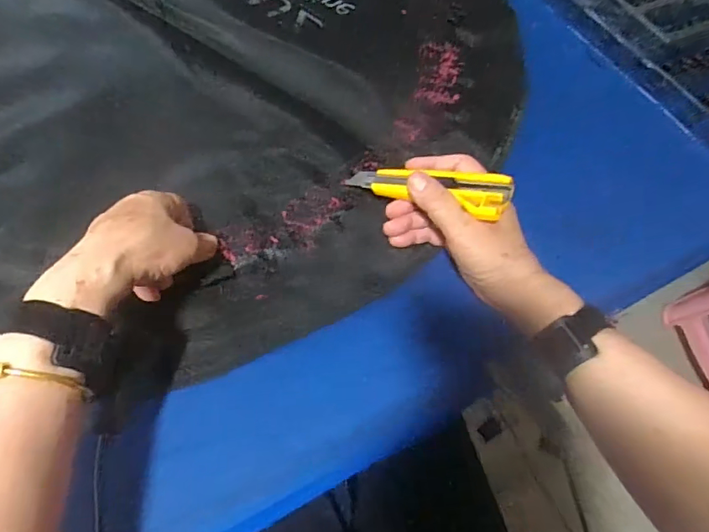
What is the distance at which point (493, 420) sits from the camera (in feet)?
3.495

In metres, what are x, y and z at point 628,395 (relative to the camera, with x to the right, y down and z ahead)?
(0.173, 0.082, 0.311)

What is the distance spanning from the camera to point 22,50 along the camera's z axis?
0.520 meters

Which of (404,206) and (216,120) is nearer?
(404,206)

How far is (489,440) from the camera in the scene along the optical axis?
1.089 meters

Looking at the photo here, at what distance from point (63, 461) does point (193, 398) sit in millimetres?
121

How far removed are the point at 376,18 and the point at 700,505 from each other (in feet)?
1.908

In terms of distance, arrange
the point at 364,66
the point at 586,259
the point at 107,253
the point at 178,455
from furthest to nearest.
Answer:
1. the point at 586,259
2. the point at 364,66
3. the point at 178,455
4. the point at 107,253

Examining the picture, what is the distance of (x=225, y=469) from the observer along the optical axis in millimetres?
395

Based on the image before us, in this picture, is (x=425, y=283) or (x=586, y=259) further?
(x=586, y=259)

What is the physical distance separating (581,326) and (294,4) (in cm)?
50.6

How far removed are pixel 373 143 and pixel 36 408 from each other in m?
0.366

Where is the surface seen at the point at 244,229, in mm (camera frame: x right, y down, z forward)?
(-100, -33, 443)

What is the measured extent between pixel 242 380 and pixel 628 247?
50.6 cm

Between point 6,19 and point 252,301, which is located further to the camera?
point 6,19

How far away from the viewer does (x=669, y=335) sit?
1214 mm

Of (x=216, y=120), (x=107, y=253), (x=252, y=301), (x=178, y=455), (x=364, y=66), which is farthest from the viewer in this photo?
(x=364, y=66)

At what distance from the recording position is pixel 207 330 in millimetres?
403

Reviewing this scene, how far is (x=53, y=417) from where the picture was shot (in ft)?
0.842

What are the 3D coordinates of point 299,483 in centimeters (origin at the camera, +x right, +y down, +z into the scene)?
(-4.8, 18.9, 42.7)

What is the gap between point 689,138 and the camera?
0.537 meters

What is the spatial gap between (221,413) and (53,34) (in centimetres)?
46.3

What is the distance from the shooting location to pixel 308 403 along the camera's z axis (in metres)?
0.431
